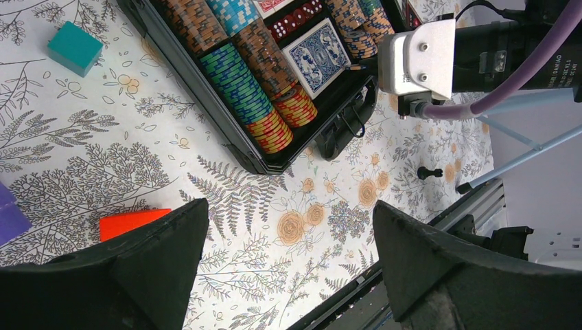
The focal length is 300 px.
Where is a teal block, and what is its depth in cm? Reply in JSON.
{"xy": [75, 48], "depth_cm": 21.2}
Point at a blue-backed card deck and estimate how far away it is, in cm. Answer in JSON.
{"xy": [316, 54], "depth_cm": 35.0}
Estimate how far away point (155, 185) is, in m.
0.266
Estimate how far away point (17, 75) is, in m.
0.212
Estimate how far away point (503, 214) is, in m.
0.770
